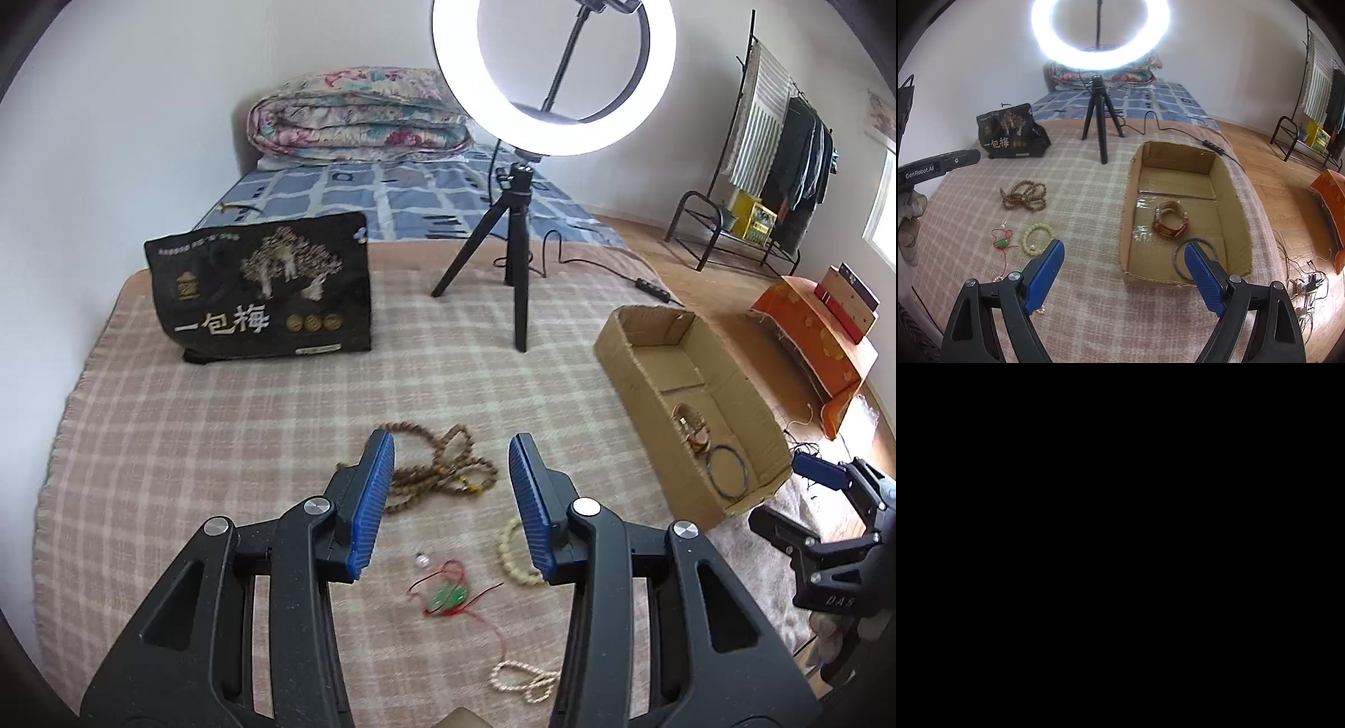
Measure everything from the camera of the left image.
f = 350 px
Looking at the small pearl at x=420, y=559 and the black tripod at x=517, y=235, the camera sits closer to the small pearl.
Looking at point x=509, y=266 and the black printed bag at x=263, y=291, the camera sits closer to the black printed bag at x=263, y=291.
Looking at point x=360, y=313 and point x=348, y=495, the camera sits closer to point x=348, y=495.
